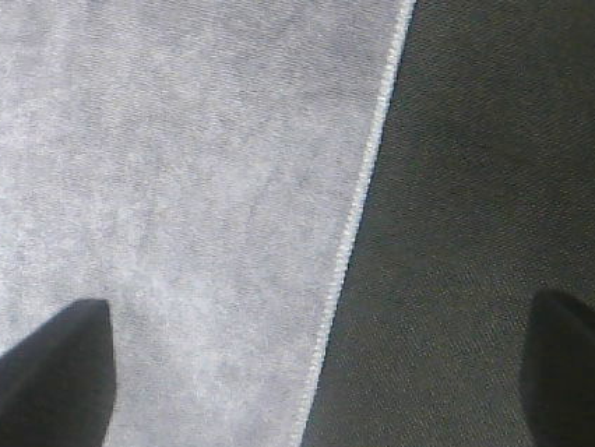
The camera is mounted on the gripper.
Report the depth value at the surface at x=257, y=309. [cm] Leave out the unit. 35.5
What distance separates the surface at x=351, y=330 from the camera? [cm] Leave out the unit. 35.1
Camera-to-surface at x=412, y=379 range? [cm] Leave out the unit. 35.2
depth of the surface at x=468, y=400
[cm] Leave out the unit. 34.9
How far is the surface at x=351, y=330 away from the surface at x=257, y=309? [cm] Leave out the unit. 4.8
How far apart, point to point, are the surface at x=285, y=80 and the surface at x=412, y=379? [cm] Leave out the unit. 15.9
